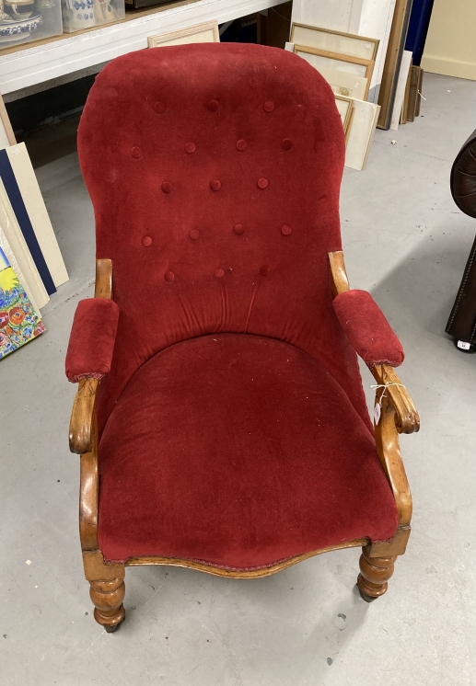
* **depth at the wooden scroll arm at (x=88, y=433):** 1.33 meters
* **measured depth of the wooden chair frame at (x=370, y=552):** 1.47 meters
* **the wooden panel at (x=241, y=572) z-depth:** 1.43 meters
